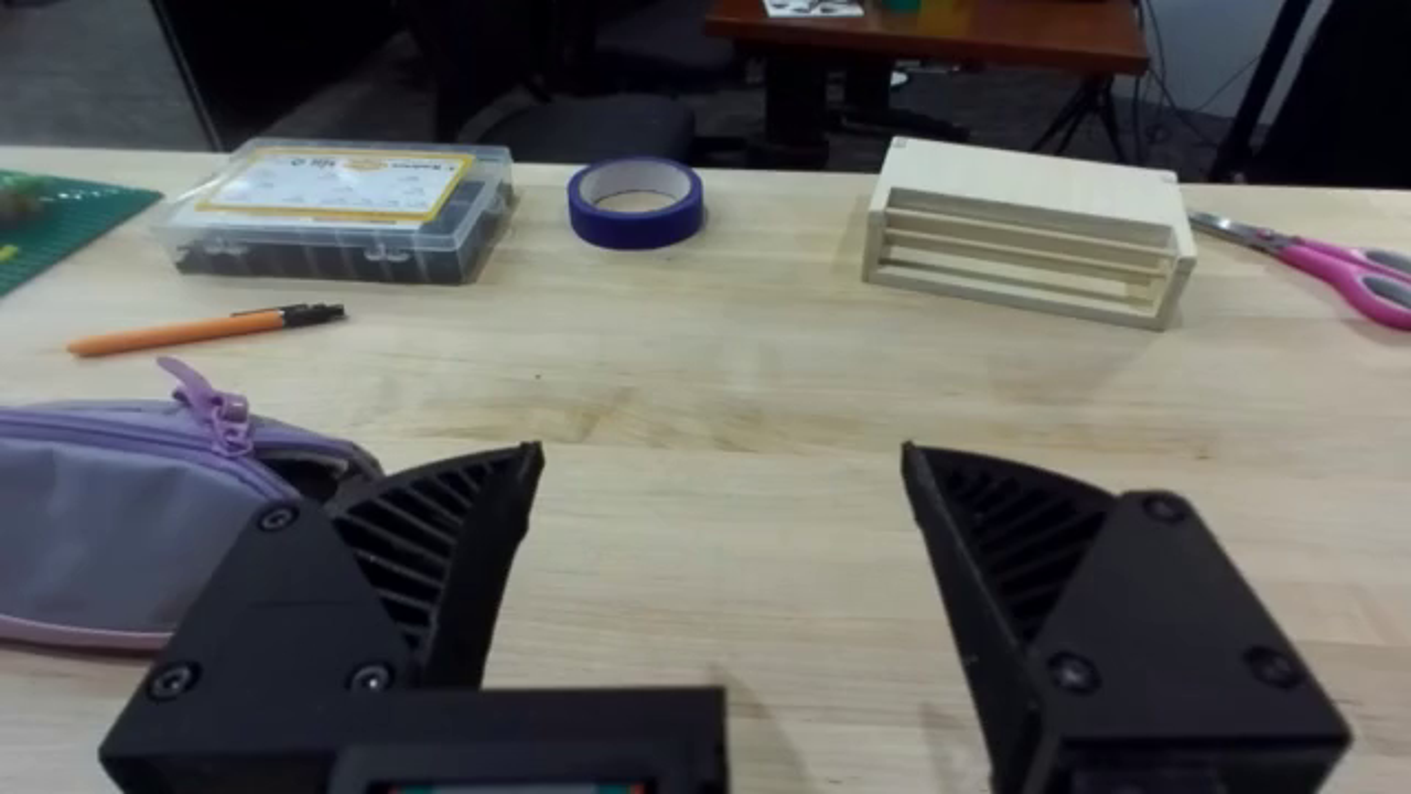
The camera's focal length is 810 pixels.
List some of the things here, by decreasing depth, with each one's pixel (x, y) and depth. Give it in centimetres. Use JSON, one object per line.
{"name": "black tripod", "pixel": [1094, 95], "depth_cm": 212.5}
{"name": "black office chair", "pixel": [655, 43], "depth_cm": 192.0}
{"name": "black office chair", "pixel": [477, 51], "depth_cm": 158.5}
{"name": "brown wooden desk", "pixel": [1099, 40], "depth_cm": 119.6}
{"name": "green cutting mat", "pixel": [71, 215], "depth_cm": 57.0}
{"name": "blue tape roll", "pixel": [684, 217], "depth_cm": 54.8}
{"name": "clear plastic case", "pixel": [334, 210], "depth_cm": 51.2}
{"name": "pink scissors", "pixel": [1376, 283], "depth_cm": 49.9}
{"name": "wooden box", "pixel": [1039, 232], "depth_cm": 49.2}
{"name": "orange pen", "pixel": [294, 316], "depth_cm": 47.4}
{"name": "brown wooden desk", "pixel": [722, 415], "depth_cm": 42.2}
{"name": "purple pencil case", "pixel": [115, 517], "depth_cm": 27.6}

